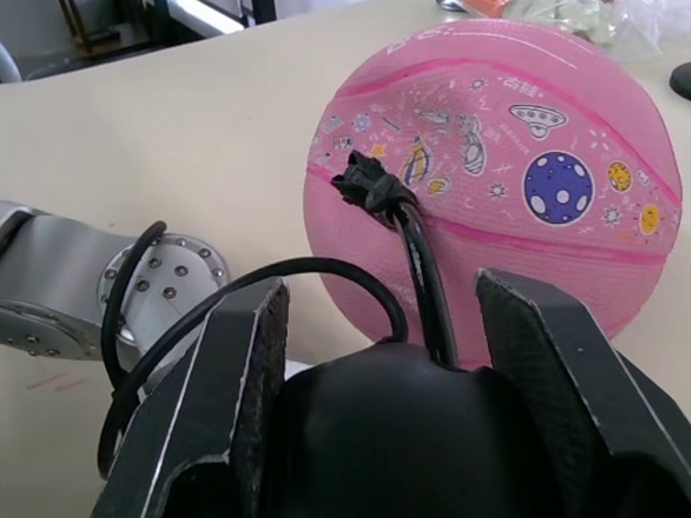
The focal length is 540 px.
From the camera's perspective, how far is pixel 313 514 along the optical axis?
0.06 metres

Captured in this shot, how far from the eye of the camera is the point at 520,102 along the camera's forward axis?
192mm

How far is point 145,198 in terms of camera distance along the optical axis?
0.44 m

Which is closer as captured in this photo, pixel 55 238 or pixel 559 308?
pixel 559 308

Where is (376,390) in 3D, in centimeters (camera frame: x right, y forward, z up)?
(0.4, 7.4, -1.8)

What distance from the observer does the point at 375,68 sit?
0.728 feet

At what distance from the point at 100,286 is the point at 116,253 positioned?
0.02m

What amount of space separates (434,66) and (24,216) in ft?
0.62

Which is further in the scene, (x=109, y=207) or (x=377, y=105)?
(x=109, y=207)

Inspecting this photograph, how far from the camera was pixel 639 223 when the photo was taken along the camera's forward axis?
199 mm

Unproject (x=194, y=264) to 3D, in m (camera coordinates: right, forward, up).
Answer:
(-0.069, 0.245, -0.003)

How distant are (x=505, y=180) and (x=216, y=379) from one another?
0.474 feet

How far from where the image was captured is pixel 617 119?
19.8 centimetres

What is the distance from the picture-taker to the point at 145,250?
239 mm

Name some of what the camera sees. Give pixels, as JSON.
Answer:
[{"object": "needle", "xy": [364, 180]}, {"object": "ball", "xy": [495, 195]}]

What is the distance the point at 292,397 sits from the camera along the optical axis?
7.8cm

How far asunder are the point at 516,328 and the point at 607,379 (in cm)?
1.8

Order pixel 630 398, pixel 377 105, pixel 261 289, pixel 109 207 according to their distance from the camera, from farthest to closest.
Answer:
1. pixel 109 207
2. pixel 377 105
3. pixel 261 289
4. pixel 630 398
